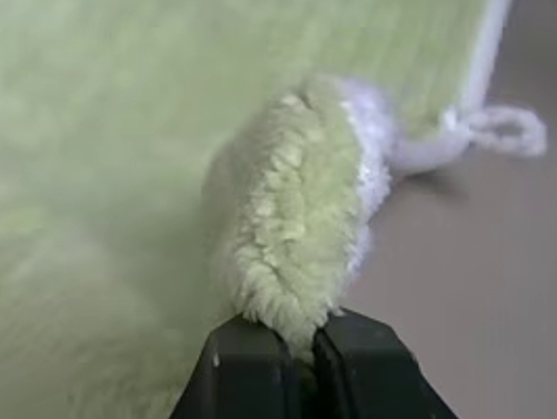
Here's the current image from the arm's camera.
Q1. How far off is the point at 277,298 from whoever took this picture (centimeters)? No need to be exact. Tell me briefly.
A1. Its depth is about 9 centimeters.

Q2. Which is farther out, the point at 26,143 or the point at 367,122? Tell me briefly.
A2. Looks like the point at 26,143.

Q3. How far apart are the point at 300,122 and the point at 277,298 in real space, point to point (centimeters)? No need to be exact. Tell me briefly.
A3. Roughly 3 centimeters in a straight line.

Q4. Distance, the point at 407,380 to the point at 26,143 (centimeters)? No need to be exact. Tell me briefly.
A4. About 19 centimeters.

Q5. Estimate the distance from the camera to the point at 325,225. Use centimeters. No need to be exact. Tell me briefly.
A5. Maybe 10 centimeters.

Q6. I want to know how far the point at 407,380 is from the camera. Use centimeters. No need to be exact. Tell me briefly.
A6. Estimated at 7 centimeters.

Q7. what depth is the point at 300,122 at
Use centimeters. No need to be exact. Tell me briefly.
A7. Its depth is about 11 centimeters.

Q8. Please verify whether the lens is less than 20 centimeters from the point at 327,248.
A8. Yes.

